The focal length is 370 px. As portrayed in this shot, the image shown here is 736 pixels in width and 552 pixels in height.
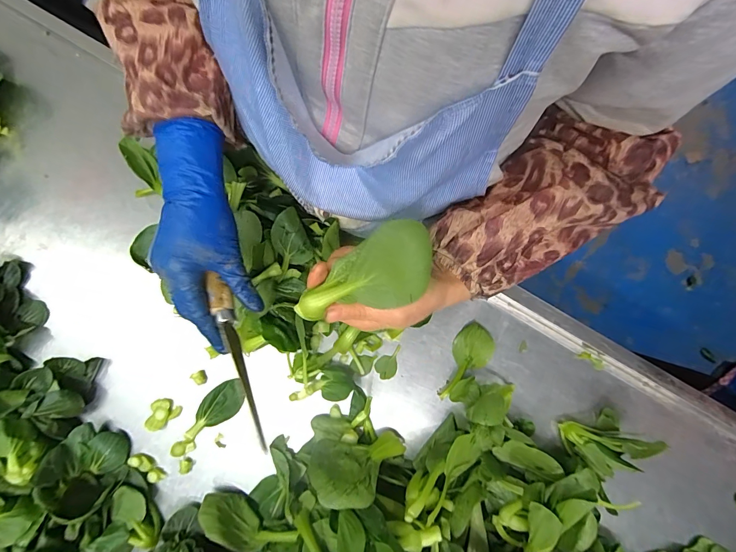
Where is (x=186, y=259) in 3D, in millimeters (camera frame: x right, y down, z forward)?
(-143, -13, 294)

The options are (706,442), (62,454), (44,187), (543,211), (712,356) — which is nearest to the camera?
(543,211)

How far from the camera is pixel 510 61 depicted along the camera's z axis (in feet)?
0.605

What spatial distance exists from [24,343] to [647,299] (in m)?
1.652

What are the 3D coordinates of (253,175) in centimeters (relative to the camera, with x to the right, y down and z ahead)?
(-13.6, -11.9, 44.1)

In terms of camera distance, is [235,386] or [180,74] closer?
[180,74]

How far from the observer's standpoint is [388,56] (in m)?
0.193

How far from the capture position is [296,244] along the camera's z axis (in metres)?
0.402

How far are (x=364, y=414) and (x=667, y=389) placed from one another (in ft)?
1.126

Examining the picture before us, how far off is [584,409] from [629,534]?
0.459ft

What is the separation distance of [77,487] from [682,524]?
25.87 inches

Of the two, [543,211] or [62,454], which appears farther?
[62,454]

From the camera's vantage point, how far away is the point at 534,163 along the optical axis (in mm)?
306

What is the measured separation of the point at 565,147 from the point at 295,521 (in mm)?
420

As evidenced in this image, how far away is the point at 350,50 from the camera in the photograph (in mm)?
200

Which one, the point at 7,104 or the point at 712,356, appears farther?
the point at 712,356

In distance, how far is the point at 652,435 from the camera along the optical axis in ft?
1.393

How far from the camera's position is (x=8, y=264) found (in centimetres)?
44.5

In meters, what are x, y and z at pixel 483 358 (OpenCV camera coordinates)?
(0.133, 0.095, 0.428)

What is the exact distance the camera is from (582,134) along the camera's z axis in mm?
292

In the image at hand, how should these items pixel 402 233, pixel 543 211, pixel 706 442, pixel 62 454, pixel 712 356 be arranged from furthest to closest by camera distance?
pixel 712 356, pixel 706 442, pixel 62 454, pixel 543 211, pixel 402 233

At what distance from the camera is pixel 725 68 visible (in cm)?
21.5

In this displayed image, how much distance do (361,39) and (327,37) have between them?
2.1 cm
